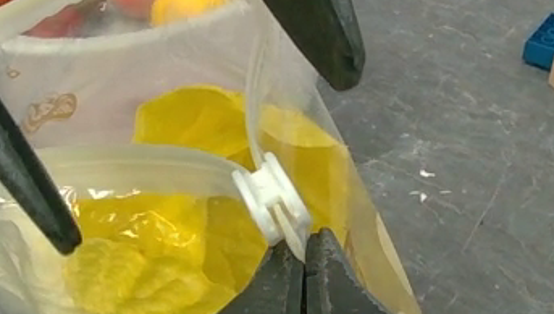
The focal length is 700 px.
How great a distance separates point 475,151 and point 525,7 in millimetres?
244

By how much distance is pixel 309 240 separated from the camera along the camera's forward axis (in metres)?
0.133

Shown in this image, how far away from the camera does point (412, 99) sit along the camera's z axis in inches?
22.57

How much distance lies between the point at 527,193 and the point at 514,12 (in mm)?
267

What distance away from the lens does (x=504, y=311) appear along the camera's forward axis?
0.406 m

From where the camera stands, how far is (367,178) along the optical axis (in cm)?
50.1

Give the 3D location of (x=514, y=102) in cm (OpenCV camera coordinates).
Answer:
(19.7, -4.5, 56.7)

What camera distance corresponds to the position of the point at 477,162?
511 mm

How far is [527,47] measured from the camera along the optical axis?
0.601 meters

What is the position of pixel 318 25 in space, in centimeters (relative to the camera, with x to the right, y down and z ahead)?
(0.8, -2.5, 13.2)

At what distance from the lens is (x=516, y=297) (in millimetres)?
414

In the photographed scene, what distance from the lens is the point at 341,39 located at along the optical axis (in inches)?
5.14

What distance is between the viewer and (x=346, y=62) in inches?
5.25

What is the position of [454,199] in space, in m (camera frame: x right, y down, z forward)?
(0.125, 0.030, 0.481)
